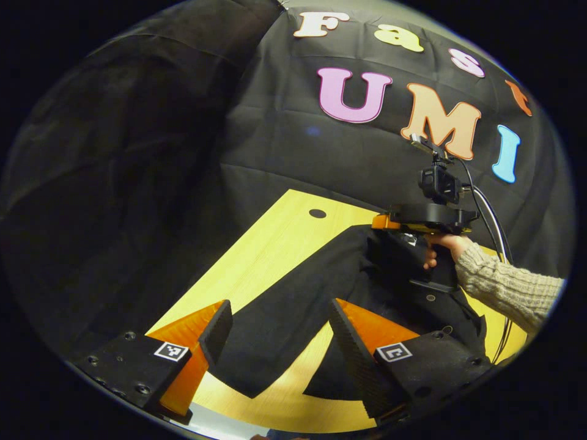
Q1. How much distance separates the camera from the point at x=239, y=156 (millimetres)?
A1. 831 millimetres

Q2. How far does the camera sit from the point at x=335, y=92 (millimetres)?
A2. 633 millimetres

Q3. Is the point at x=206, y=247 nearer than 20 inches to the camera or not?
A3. No

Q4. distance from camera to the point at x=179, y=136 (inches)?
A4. 18.6 inches

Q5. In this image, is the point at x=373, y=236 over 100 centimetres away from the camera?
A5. No

